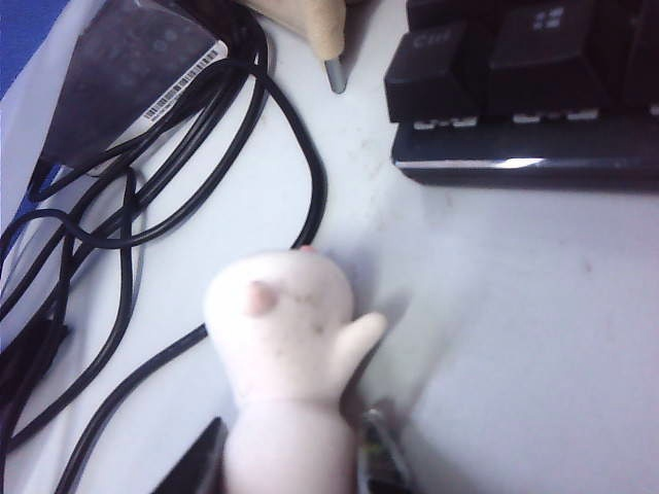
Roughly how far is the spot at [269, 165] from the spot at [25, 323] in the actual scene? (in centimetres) roughly 14.7cm
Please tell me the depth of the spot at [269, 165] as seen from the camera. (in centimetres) roughly 16.5cm
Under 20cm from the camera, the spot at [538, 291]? yes
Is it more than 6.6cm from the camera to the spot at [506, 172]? yes
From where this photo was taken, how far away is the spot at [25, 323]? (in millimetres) roughly 218mm
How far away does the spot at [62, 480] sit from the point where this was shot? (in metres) roughly 0.155m
